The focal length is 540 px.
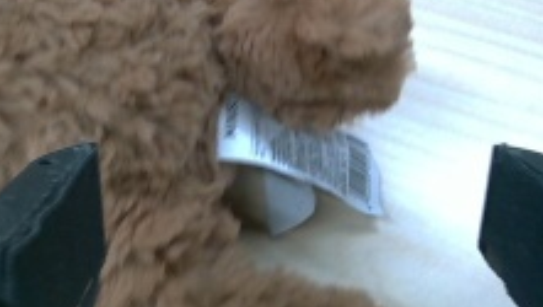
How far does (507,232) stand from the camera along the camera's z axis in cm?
9.2

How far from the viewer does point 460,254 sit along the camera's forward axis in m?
0.200

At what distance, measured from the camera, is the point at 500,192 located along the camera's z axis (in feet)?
0.307

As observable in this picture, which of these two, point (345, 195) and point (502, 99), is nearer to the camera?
point (345, 195)

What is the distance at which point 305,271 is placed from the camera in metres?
0.201

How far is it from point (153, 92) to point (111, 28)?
23 millimetres

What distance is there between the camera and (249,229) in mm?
209

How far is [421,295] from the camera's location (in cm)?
19.4

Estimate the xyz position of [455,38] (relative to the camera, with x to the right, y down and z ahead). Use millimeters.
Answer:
(83, -52, 244)

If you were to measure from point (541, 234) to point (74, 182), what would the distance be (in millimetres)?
71

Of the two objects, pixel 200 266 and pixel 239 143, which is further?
pixel 239 143

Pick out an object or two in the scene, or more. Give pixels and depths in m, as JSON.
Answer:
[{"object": "white tag", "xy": [296, 151], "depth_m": 0.187}]

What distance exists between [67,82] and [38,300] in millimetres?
93

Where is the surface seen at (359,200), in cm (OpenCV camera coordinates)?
(3.2, 1.7, 20.0)

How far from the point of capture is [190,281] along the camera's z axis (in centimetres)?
15.2

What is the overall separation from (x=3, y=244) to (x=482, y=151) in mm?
194

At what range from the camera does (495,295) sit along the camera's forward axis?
19.2 cm

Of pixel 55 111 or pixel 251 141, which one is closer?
pixel 55 111
